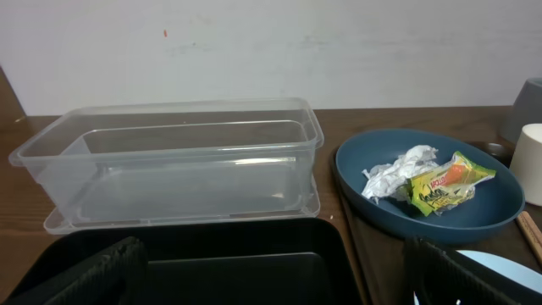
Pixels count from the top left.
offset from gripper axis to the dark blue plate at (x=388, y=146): Right by 174 millimetres, then down by 102 millimetres.
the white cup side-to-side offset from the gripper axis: Right by 301 millimetres.
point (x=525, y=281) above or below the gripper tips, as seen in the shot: Below.
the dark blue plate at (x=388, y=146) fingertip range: 367 millimetres.
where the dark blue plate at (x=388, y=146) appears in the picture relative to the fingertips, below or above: Above.
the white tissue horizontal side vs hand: Right.
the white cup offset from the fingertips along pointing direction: 214 millimetres.
